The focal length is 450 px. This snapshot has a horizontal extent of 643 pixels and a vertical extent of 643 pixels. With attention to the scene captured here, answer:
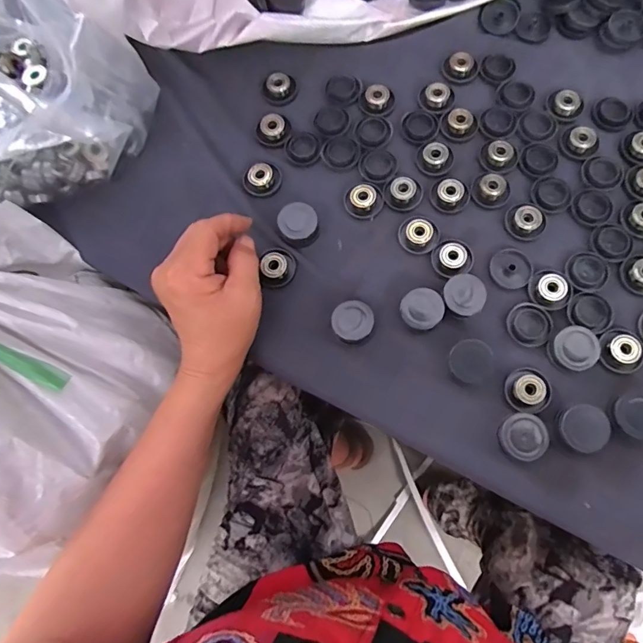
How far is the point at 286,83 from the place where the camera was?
1.398ft

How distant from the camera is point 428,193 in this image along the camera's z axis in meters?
0.382

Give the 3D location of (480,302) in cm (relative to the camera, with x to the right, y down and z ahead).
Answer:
(12.3, -1.5, 34.0)

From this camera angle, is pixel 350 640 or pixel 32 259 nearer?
pixel 350 640

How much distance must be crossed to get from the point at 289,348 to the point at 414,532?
0.540 m

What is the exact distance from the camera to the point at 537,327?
0.341 meters

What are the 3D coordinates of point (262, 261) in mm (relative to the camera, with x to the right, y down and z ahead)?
(-48, -49, 376)

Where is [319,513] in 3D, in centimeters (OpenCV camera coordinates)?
(-0.1, 18.3, 43.3)

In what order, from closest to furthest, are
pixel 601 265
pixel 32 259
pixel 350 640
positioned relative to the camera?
pixel 350 640
pixel 601 265
pixel 32 259

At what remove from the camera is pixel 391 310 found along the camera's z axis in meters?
0.363

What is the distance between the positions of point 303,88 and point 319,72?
0.069 feet

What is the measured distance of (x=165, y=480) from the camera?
329 millimetres

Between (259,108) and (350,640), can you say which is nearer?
(350,640)

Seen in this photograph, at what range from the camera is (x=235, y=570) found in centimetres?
41.1

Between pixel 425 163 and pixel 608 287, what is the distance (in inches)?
7.21

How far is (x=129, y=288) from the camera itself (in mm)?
433

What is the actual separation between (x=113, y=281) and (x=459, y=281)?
306 mm

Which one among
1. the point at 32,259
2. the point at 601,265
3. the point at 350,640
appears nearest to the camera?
the point at 350,640

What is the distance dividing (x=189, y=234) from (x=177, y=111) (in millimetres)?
169

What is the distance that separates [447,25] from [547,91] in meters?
0.114

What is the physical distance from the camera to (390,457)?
78.5cm

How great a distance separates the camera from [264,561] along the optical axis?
40.7 centimetres

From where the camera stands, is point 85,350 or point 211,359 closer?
point 211,359
